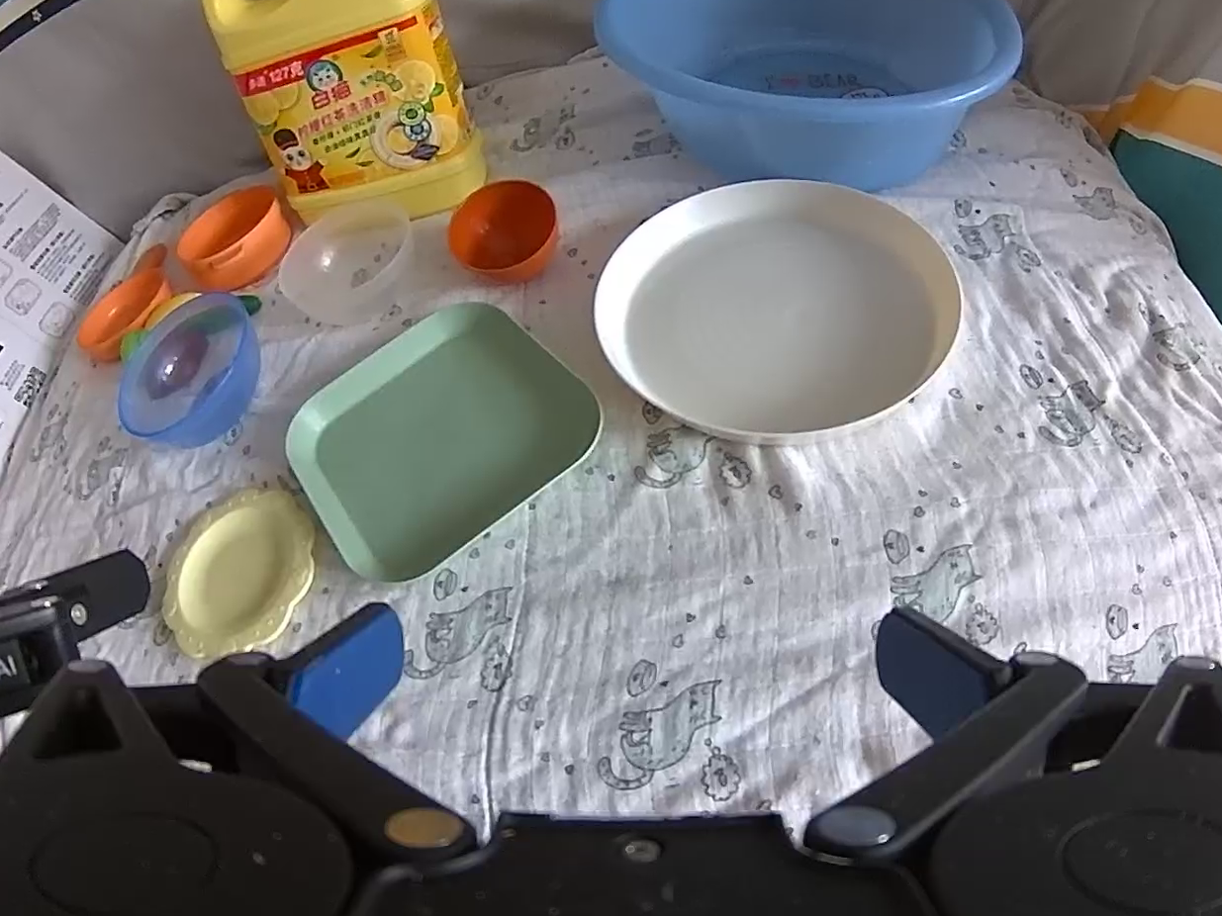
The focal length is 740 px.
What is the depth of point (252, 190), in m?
0.508
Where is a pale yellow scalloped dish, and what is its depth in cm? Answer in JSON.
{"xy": [238, 583], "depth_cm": 32.7}
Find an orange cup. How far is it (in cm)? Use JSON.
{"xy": [502, 234], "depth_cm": 43.4}
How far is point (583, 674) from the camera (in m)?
0.278
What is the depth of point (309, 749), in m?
0.065
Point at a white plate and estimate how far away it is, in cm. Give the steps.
Pixel: (771, 310)
Edges: (595, 312), (961, 312)
Apparent size = 961 - 595 = 366 px
Physical size ≈ 19.1 cm
Depth = focal length × physical size / apparent size = 740 × 19.1 / 366 = 38.6 cm
